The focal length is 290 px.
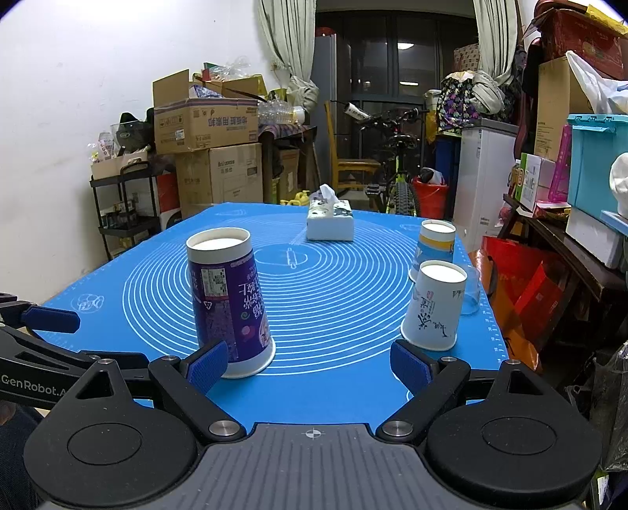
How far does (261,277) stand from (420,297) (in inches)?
9.42

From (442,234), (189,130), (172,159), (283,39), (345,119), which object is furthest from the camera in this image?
(345,119)

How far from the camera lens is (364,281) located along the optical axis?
41.8 centimetres

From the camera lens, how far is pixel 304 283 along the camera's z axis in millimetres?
415

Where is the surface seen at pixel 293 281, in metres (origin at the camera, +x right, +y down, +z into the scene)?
(-0.029, 0.008, 0.418)

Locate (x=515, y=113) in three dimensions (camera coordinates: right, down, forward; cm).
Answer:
(147.1, -118.6, 151.0)

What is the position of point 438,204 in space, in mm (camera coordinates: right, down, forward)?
(961, -549, 2065)

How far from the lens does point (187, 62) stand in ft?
4.743

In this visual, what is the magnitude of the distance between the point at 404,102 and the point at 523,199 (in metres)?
2.359

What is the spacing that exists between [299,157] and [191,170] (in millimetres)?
944

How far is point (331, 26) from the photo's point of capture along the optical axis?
2.373m

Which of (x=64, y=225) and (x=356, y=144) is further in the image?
(x=356, y=144)

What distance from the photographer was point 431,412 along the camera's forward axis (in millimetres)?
63

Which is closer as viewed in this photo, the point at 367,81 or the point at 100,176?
the point at 100,176

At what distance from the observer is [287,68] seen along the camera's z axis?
177.6 centimetres

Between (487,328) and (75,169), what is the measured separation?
1645mm

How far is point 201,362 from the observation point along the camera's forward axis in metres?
0.102

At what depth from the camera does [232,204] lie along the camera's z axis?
0.827 meters

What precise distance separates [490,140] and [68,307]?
5.578 feet

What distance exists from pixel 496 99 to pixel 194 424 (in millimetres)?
2175

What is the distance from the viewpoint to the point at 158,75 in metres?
1.289

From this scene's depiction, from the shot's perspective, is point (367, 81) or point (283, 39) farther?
point (367, 81)

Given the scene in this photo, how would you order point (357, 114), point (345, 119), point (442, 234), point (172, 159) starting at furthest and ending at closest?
point (345, 119)
point (357, 114)
point (172, 159)
point (442, 234)
